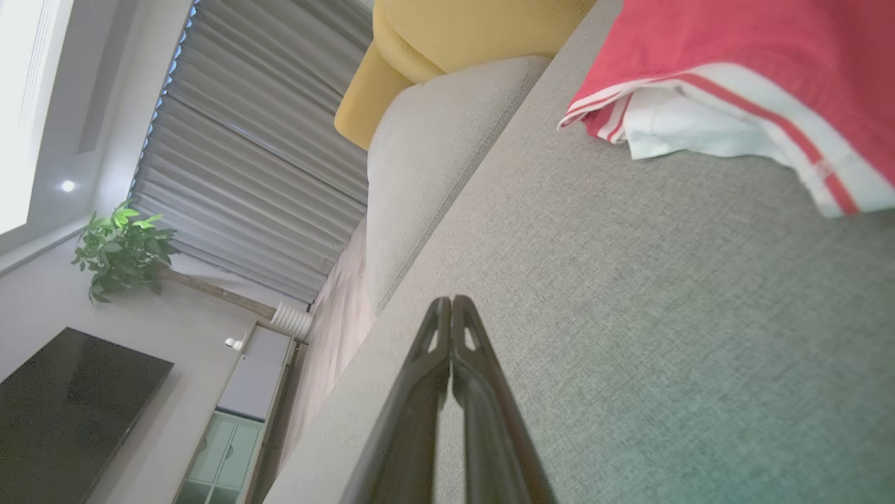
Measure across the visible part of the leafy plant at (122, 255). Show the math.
Real size ≈ 76.6 cm
Edge pixels: (101, 301), (142, 216)
Size in the image = √((142 - 101)² + (301 - 216)²) = 94 px
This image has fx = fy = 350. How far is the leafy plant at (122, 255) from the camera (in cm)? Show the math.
Depth = focal length × real size / size in the image = 350 × 76.6 / 94 = 285.2 cm
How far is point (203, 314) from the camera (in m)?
3.133
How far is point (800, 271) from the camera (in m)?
0.108
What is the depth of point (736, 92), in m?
0.113
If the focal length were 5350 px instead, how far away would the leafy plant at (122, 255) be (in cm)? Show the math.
Depth = focal length × real size / size in the image = 5350 × 76.6 / 94 = 4359.7 cm
